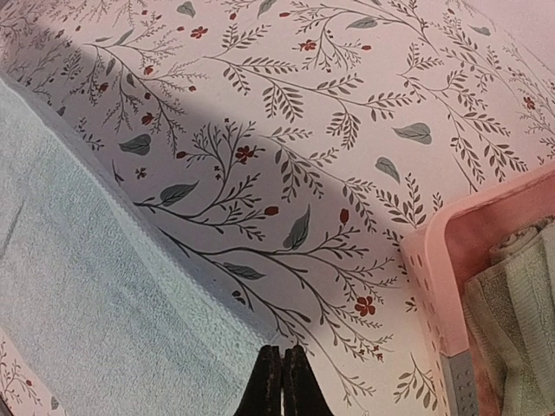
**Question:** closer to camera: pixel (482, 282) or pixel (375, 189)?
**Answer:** pixel (482, 282)

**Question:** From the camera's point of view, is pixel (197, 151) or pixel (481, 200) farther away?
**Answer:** pixel (197, 151)

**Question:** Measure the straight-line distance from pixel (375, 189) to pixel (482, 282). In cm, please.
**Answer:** 9.9

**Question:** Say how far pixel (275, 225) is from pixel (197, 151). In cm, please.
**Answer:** 8.4

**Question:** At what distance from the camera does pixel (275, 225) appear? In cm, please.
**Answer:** 20.3

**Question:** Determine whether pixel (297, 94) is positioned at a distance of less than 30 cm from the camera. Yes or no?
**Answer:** yes

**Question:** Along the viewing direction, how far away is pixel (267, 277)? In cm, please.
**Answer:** 19.6

